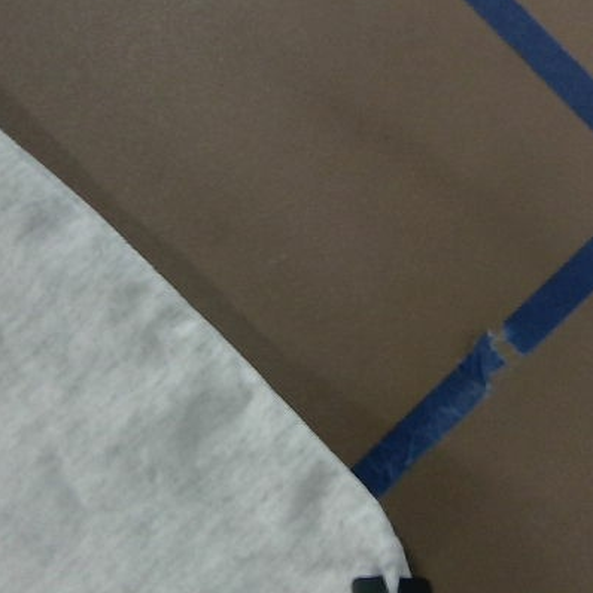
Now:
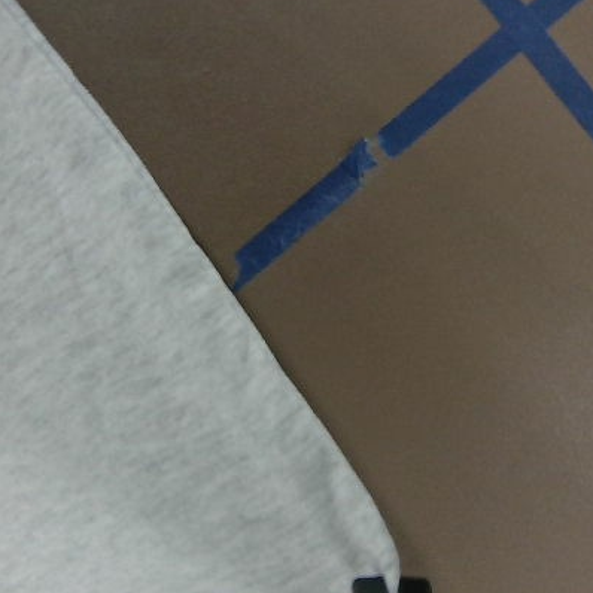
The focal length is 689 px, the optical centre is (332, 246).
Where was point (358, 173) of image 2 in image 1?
[482, 377]
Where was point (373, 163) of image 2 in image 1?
[500, 362]
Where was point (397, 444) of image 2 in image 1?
out of view
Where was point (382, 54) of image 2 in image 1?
[501, 225]
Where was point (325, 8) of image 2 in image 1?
[427, 174]
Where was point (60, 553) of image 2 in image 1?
out of view
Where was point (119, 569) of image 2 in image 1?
out of view
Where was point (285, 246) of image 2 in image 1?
[395, 477]
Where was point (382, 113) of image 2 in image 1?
[506, 299]
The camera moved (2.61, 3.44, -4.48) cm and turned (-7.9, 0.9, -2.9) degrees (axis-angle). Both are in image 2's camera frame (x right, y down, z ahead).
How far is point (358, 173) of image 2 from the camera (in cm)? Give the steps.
Same point in image 1: (482, 377)
Lens distortion: small
Corrected for the turn = (482, 377) rotated by (7.9, -0.9, 2.9) degrees = (464, 287)
Shift in y = 287 − 173 = 114 px
Pixels from centre = 287 − 246 = 41 px
Depth = (focal length × move down − pixels from centre × move ahead) ÷ shift = (689 × 3.44 − 41 × (-4.48)) ÷ 114 = (2370.16 − (-183.68)) ÷ 114 = 2553.84 ÷ 114 = 22.4 cm
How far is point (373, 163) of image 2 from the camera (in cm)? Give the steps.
Same point in image 1: (500, 362)
Lens distortion: small
Corrected for the turn = (500, 362) rotated by (7.9, -0.9, 2.9) degrees = (483, 274)
Shift in y = 274 − 163 = 111 px
Pixels from centre = 274 − 246 = 28 px
Depth = (focal length × move down − pixels from centre × move ahead) ÷ shift = (689 × 3.44 − 28 × (-4.48)) ÷ 111 = (2370.16 − (-125.44)) ÷ 111 = 2495.6 ÷ 111 = 22.5 cm
